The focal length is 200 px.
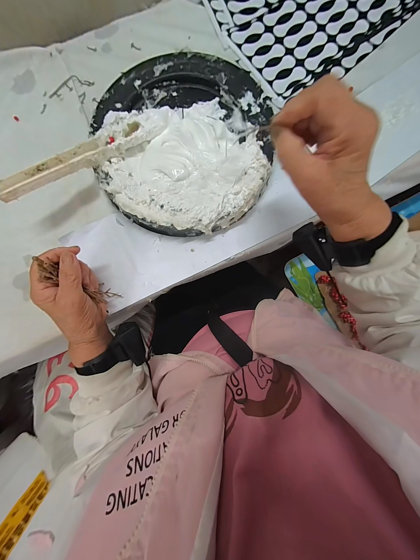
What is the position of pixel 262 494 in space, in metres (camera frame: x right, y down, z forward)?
(0.036, 0.146, 0.133)

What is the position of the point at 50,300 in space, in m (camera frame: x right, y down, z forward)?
(-0.195, 0.025, 0.240)

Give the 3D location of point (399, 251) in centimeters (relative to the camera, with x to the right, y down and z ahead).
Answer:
(19.7, -3.0, 20.4)

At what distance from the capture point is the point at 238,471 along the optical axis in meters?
0.144

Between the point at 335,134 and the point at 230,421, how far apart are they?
0.258 m

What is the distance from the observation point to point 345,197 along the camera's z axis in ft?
0.586

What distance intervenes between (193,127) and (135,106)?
0.104 meters

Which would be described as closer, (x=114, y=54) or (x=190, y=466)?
(x=190, y=466)

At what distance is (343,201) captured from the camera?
180 mm

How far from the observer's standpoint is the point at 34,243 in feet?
1.042

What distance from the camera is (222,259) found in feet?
1.027

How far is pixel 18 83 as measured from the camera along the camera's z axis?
0.348m

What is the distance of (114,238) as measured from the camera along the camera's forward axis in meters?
0.313

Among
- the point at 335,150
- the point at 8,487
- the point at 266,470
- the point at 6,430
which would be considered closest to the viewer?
the point at 266,470

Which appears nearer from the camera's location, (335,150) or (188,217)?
(335,150)

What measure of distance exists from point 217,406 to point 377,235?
0.229m

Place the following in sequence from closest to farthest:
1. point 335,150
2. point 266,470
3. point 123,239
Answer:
point 266,470 → point 335,150 → point 123,239

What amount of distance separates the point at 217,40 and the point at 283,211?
1.105ft

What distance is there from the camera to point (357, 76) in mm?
358

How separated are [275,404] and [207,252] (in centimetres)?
21.9

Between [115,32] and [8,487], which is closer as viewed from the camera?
[115,32]

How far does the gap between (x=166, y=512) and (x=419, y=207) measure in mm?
815

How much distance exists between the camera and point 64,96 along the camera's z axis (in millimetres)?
346
